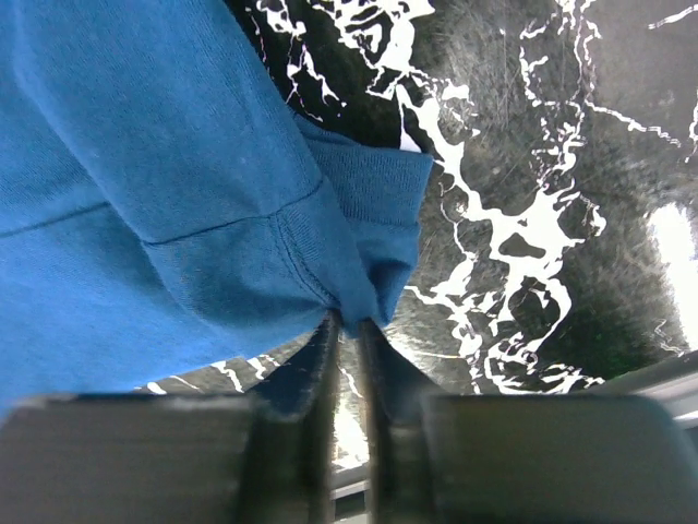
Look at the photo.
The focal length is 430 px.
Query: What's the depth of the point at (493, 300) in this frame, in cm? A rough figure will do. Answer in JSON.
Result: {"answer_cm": 17}
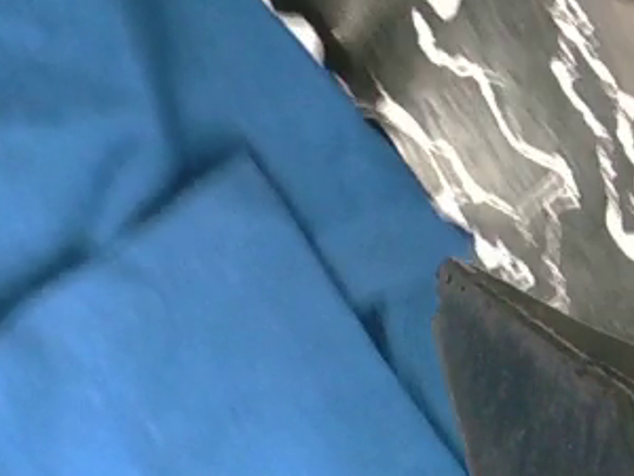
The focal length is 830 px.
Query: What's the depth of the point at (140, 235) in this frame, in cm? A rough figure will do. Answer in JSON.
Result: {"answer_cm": 24}
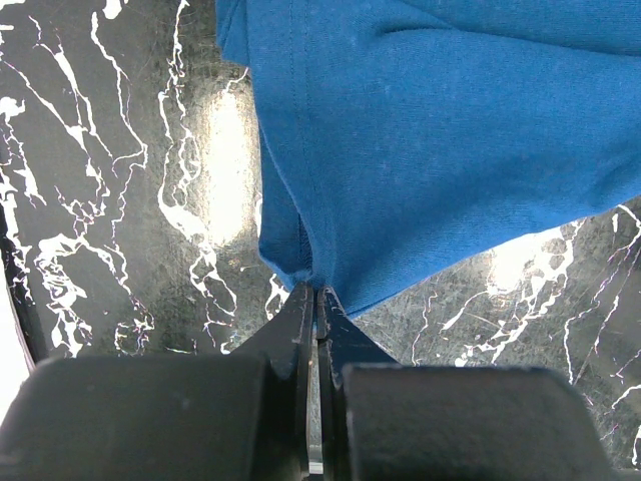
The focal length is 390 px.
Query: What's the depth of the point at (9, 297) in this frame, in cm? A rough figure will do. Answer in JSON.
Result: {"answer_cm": 24}
